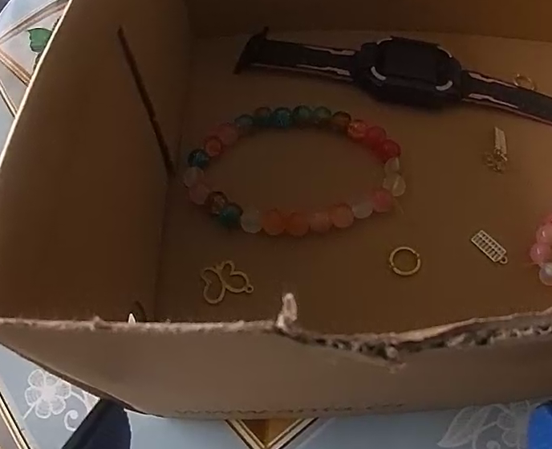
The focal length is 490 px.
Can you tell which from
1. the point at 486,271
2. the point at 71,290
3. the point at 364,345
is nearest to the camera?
the point at 364,345

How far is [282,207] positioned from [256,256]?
0.082 ft

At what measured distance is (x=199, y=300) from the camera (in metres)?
0.19

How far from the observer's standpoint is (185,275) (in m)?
0.20

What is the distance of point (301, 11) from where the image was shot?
10.11 inches

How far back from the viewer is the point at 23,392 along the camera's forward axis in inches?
6.86

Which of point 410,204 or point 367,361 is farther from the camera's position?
point 410,204

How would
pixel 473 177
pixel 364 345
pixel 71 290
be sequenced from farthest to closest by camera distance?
pixel 473 177
pixel 71 290
pixel 364 345

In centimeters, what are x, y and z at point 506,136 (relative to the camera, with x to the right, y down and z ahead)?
(11.2, -4.5, 22.2)

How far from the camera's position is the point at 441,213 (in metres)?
0.20

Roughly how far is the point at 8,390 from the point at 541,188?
252 mm

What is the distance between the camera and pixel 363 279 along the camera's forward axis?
0.622ft

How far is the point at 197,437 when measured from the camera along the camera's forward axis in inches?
6.43

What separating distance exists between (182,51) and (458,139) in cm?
14.5

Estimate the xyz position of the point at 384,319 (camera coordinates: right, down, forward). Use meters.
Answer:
(0.041, 0.036, 0.181)

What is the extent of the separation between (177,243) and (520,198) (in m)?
0.15

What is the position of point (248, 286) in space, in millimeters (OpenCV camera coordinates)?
(-11, 24, 191)

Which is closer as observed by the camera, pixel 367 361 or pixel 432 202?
pixel 367 361

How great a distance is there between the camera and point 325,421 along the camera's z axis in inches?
6.42

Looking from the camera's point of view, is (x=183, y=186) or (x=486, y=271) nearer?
(x=486, y=271)

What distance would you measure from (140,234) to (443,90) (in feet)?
0.50

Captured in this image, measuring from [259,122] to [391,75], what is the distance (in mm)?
68

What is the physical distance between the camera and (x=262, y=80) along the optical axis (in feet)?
0.81
